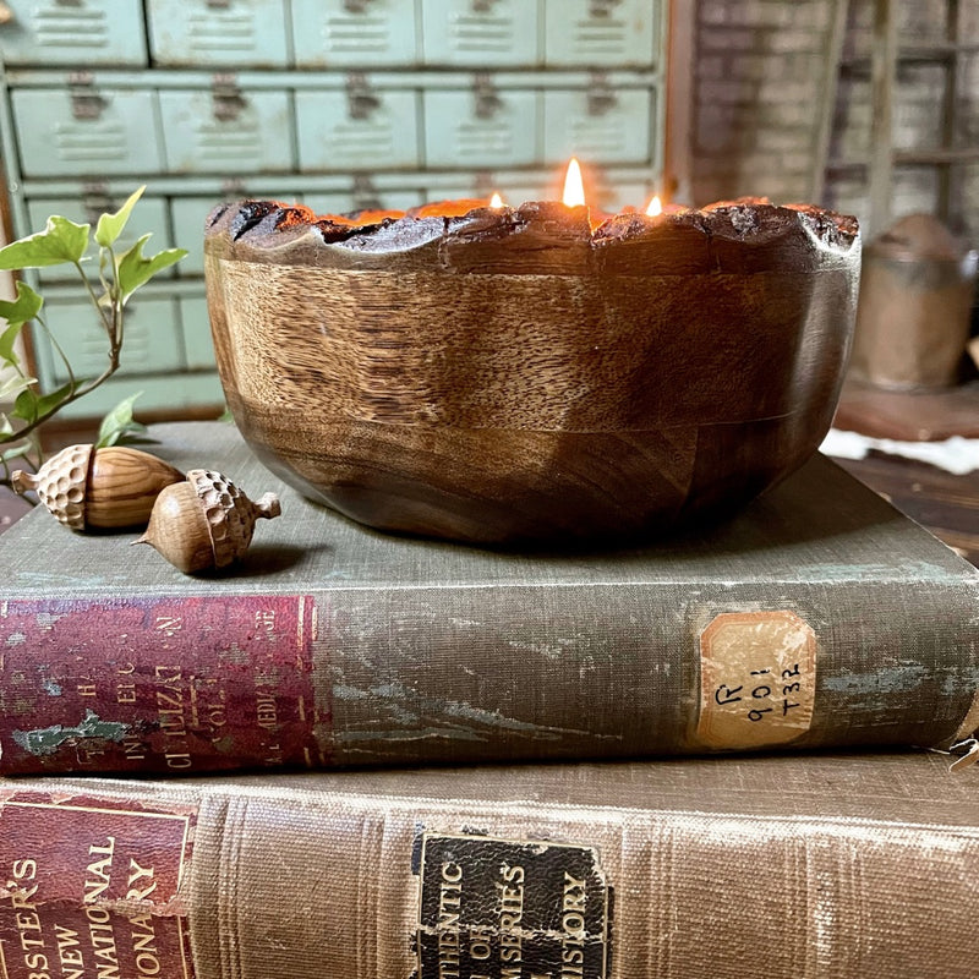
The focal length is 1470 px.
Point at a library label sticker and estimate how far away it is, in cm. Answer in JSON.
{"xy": [755, 679], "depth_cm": 39.1}
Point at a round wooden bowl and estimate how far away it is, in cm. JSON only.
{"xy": [532, 357], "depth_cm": 37.6}
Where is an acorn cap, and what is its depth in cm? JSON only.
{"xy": [229, 513], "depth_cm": 40.2}
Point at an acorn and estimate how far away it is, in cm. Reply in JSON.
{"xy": [99, 486], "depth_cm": 43.2}
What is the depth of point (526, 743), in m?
0.393
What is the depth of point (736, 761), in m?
0.403
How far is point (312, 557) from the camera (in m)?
0.419
